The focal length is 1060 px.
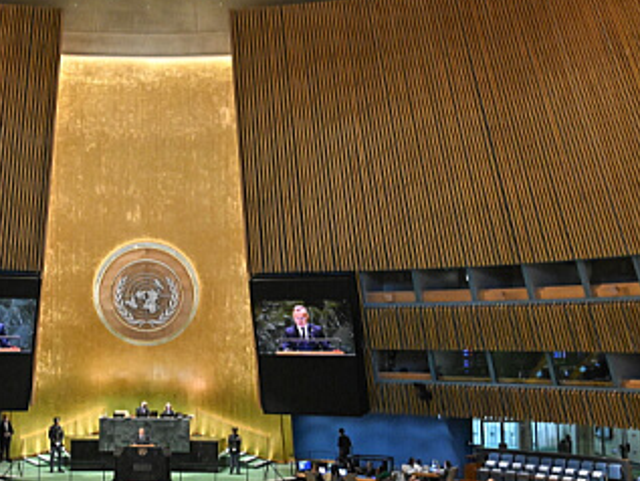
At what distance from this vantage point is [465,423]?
27.0 meters

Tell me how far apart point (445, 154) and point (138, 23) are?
8.49 meters

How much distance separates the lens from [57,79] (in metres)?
24.2

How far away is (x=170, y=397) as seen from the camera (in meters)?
27.7

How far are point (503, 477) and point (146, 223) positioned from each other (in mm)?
10655

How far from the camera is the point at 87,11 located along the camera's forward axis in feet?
82.5

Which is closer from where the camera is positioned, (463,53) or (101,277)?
(463,53)

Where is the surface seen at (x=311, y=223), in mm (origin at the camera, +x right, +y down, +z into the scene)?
(-219, -402, 24558)

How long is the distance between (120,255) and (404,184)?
8132 mm

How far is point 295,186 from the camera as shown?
2467 centimetres

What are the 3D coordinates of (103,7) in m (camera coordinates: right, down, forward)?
(-5.22, -5.69, 25.05)

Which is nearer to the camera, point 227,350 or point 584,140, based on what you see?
point 584,140

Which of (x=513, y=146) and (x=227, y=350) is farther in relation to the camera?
(x=227, y=350)

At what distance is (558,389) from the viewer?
22335mm

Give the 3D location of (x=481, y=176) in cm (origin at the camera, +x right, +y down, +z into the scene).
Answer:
(330, -135, 2295)

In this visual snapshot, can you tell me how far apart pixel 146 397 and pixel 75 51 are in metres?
9.33

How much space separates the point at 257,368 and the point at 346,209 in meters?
4.31

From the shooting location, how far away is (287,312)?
24.4 m

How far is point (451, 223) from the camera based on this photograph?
23.4m

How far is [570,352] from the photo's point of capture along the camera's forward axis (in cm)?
2229

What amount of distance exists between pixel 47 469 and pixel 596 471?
12231 mm
